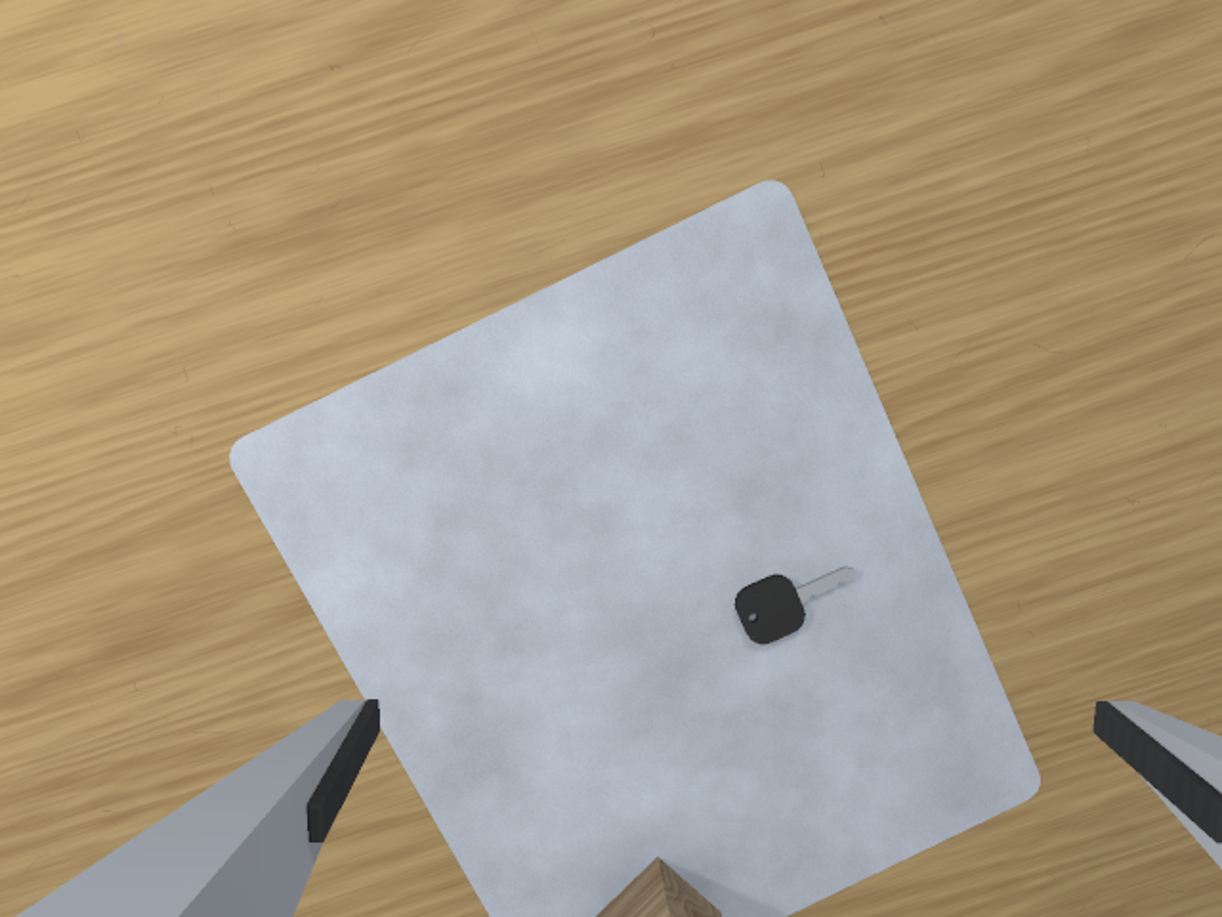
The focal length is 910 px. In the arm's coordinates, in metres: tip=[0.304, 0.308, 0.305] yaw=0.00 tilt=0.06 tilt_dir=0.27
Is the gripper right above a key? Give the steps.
Key: at (781, 604)
Where the gripper would land: (615, 450)
Offset right in the picture: about 0.073 m
Offset up in the picture: about -0.067 m
Picture right, in the arm's axes = (cos(yaw), sin(yaw)) = (cos(0.00), sin(0.00)) = (1.000, 0.000)
Picture up, in the arm's axes = (-sin(yaw), cos(yaw)) = (0.000, 1.000)
Move = offset right * picture right + offset up * picture up = 0.073 * (1.000, 0.000) + (-0.067) * (0.000, 1.000) = (0.073, -0.067) m
Goal = tip + move = (0.304, 0.308) + (0.073, -0.067) = (0.377, 0.241) m
Length of the move = sqrt(0.073^2 + (-0.067)^2) = 0.099 m
Lined up (within 0.02 m)? 0.099 >= 0.02, so no
